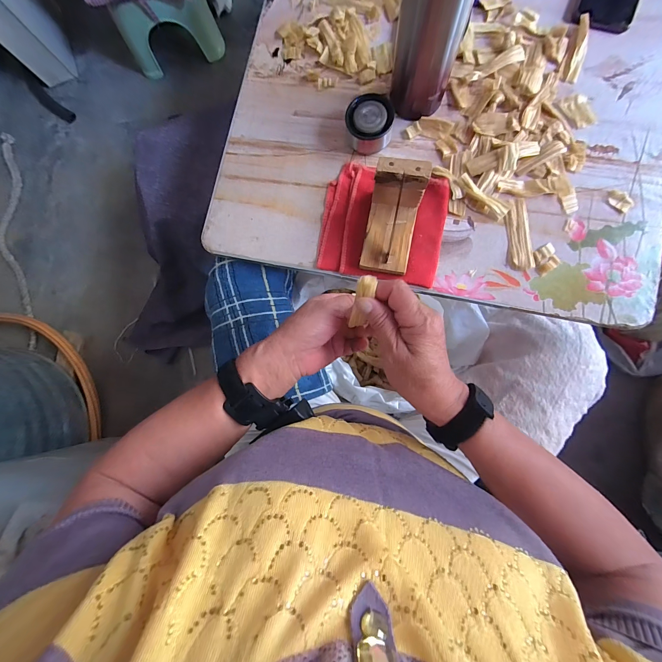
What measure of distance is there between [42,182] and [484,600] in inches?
64.60

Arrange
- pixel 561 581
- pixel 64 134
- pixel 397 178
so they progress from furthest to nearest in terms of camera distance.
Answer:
pixel 64 134 > pixel 397 178 > pixel 561 581

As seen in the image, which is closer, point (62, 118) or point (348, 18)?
point (348, 18)

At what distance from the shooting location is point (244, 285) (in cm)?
43.4

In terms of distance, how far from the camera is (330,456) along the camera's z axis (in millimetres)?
236

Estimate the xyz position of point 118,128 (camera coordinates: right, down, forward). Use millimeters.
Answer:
(-817, -777, 1114)

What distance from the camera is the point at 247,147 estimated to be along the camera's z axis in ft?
1.448

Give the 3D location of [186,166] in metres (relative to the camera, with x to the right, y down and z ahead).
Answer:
(-0.336, -0.384, 0.676)

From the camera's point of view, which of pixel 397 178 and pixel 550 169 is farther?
pixel 550 169

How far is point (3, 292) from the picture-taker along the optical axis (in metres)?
1.002

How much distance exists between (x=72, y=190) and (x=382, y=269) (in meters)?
1.261

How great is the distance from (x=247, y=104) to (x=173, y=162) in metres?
0.332

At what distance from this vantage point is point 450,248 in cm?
39.2

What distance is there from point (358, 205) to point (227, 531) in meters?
0.384

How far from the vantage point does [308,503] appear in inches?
7.21

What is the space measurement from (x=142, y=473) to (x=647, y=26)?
0.838m

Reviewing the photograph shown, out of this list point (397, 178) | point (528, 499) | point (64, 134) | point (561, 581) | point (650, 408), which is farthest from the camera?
point (64, 134)

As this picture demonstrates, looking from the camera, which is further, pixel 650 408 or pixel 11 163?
pixel 11 163

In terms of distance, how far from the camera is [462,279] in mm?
386

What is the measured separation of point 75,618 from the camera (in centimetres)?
13.2

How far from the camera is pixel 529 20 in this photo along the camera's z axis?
414 mm

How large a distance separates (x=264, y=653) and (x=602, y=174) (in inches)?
23.02

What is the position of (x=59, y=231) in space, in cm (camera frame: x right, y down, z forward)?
(-95.9, -35.2, 102.4)
